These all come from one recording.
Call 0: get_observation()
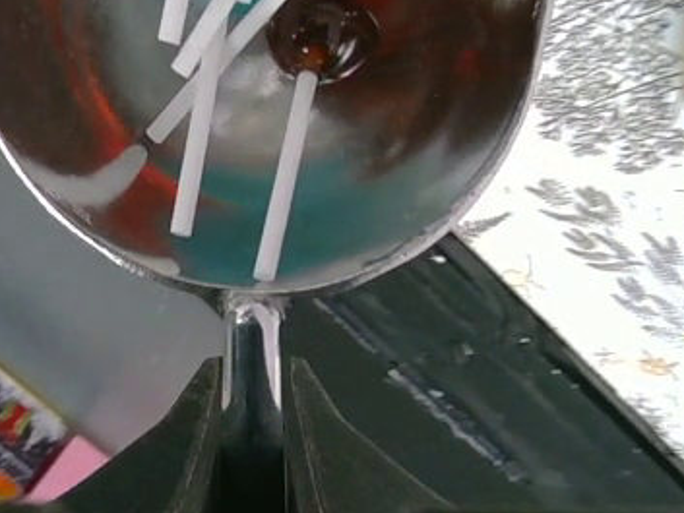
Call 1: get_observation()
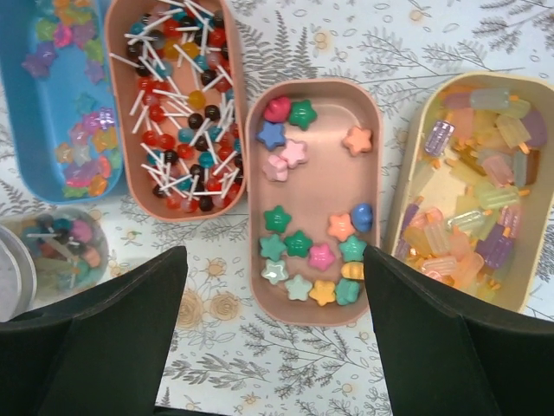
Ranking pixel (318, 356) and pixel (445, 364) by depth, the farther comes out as pixel (318, 356).
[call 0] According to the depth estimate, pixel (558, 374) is 32.9 centimeters from the camera.
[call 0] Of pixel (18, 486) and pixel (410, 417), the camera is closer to pixel (410, 417).
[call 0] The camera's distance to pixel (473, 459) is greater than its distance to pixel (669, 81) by 14.6 centimeters.
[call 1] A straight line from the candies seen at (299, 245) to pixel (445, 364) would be 21.5 centimeters long.
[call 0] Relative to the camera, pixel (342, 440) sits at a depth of 10.0 centimeters.
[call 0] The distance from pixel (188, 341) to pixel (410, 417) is 12.3 centimeters.
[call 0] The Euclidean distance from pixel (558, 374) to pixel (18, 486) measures 36.0 centimeters.
